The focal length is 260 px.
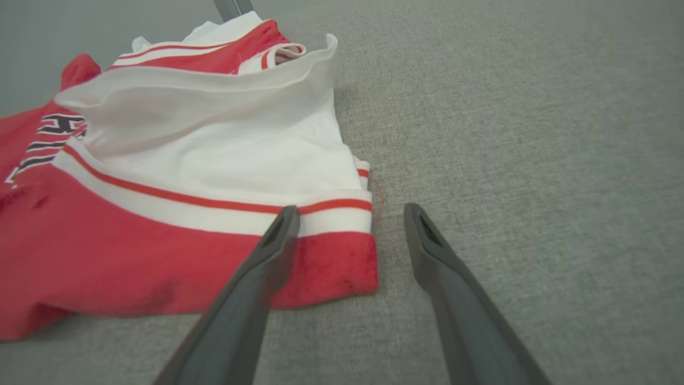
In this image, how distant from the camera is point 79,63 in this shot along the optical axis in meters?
0.207

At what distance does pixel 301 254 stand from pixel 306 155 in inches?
1.78

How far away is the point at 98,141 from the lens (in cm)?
12.3

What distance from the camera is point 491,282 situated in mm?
90

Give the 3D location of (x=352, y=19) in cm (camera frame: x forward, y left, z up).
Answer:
(23.2, -1.1, 15.1)

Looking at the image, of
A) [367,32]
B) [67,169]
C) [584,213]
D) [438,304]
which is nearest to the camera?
[438,304]

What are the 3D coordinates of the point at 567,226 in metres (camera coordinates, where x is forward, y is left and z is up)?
(0.095, -0.084, -0.014)

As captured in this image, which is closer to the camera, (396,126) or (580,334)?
(580,334)

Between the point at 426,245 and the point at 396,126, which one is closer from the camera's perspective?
the point at 426,245

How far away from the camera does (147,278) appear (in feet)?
0.325

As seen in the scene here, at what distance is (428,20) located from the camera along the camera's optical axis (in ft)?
0.665

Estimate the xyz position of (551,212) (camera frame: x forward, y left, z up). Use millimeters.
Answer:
(99, -80, -9)

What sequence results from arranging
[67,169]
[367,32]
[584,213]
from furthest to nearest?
[367,32] → [67,169] → [584,213]

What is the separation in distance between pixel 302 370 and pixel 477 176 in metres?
0.100

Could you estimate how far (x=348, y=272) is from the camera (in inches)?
3.66

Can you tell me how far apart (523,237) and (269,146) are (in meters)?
0.114

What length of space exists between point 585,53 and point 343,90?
145 mm

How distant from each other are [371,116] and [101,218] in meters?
0.137

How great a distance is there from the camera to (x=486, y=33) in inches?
6.97

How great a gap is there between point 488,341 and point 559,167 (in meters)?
0.089

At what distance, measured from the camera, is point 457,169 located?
0.116 m

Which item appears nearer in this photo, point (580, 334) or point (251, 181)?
point (580, 334)

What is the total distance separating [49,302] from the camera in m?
0.096
